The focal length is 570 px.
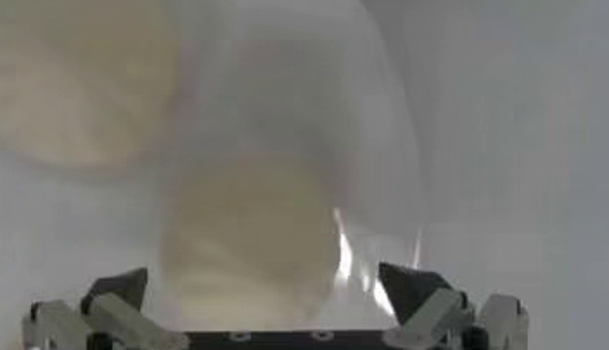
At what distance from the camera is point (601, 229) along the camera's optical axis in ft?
1.075

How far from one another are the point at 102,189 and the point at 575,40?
9.60 inches

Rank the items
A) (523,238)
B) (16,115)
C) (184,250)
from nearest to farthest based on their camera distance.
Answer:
(16,115) → (184,250) → (523,238)

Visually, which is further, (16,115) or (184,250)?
(184,250)

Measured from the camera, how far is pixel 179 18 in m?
0.225

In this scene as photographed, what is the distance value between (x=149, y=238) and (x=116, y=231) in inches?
0.56

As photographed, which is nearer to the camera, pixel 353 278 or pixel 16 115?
pixel 16 115

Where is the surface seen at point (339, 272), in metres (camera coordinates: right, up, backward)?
(0.016, -0.045, -0.272)

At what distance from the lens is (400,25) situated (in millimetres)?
267

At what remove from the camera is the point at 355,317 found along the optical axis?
0.926 feet

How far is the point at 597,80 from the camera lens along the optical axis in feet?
1.020

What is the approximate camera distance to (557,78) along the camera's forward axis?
0.991 feet

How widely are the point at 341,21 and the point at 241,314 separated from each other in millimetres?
138

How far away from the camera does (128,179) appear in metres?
0.232

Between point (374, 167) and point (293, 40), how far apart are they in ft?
0.228

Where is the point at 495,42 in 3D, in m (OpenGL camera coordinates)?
(0.092, 0.065, -0.286)

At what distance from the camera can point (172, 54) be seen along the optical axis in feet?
0.748

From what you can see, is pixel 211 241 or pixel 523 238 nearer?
pixel 211 241

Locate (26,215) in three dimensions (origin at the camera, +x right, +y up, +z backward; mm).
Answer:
(-112, -17, -220)

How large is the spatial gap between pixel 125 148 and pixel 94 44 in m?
0.044

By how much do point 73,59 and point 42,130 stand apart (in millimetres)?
31

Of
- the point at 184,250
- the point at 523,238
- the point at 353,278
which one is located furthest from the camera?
the point at 523,238

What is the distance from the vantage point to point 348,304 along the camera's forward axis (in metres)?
0.276
